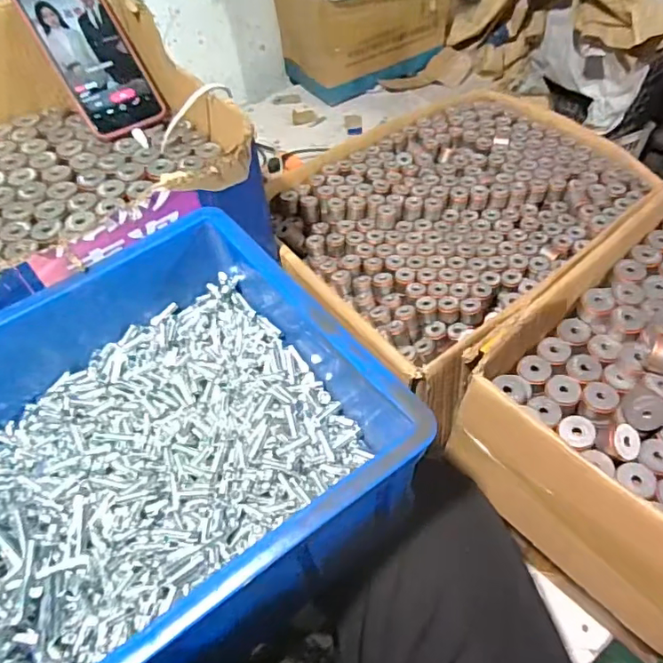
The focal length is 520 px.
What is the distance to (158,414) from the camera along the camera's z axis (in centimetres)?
45.9

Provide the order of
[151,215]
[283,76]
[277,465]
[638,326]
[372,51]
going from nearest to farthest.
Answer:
[277,465] < [151,215] < [638,326] < [372,51] < [283,76]

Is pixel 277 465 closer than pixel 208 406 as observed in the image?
Yes

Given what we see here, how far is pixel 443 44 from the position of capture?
1350 millimetres

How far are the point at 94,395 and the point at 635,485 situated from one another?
48.2 centimetres

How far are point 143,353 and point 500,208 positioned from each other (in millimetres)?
458

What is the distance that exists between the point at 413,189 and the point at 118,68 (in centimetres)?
35.0

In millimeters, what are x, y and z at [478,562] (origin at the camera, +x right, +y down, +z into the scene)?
(121, 190, 414)

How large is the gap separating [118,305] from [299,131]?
877 mm

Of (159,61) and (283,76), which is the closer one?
(159,61)

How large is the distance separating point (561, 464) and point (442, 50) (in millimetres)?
1247

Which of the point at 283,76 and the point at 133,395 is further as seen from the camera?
the point at 283,76

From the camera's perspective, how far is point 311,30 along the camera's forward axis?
1147 mm

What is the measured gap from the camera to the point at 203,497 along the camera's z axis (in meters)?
0.397

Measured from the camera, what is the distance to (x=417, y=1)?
1.198 m

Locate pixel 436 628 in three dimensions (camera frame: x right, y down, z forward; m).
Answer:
(0.084, 0.236, 0.400)

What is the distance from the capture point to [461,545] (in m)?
0.419

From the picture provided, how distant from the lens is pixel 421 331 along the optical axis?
58.2cm

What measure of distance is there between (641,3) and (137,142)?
3.701ft

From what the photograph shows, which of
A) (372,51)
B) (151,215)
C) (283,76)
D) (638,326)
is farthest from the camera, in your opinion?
(283,76)

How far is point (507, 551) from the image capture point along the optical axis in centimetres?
43.3

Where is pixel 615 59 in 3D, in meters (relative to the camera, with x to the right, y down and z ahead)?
(0.775, -0.737, 1.418)

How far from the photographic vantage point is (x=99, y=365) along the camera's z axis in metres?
0.464
